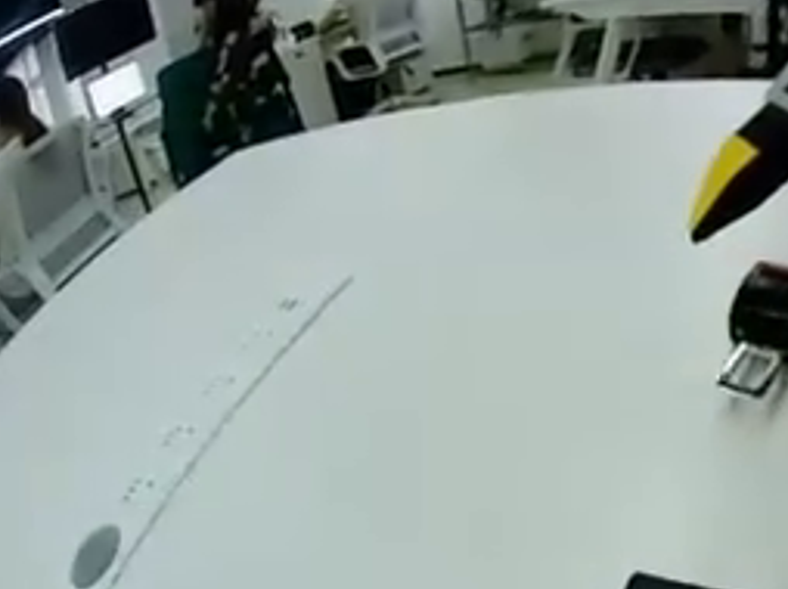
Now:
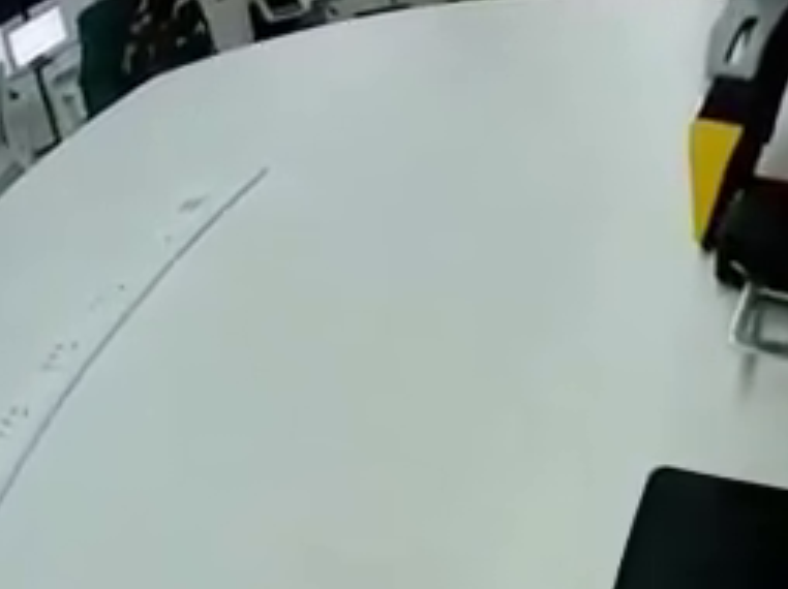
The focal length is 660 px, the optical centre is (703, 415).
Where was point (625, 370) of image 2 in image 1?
[654, 479]
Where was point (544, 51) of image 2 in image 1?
[604, 154]
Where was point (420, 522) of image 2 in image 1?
out of view
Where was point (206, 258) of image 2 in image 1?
[309, 357]
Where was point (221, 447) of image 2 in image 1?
[334, 528]
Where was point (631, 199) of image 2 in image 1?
[671, 320]
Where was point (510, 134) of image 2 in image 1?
[571, 250]
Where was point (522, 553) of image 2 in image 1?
out of view
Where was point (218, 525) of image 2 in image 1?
out of view
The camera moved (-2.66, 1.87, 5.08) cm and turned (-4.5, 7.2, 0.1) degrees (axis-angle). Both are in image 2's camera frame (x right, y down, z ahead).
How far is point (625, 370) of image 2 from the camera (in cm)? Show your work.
In image 1: (654, 479)
Lens distortion: small
Without the rotation = (654, 479) rotated by (4.5, -7.2, -0.1) degrees = (570, 428)
Disparity in y = 428 - 370 = 58 px
Pixels from centre = 428 - 415 = 13 px
Depth = (focal length * move down - pixels from centre * move ahead) / disparity = (660 * 1.87 - 13 * 5.08) / 58 = (1234.2 - 66.04) / 58 = 1168.16 / 58 = 20.1 cm
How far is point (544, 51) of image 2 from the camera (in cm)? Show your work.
In image 1: (604, 154)
Lens distortion: too large to triangulate
Depth by eye: about 43.5 cm
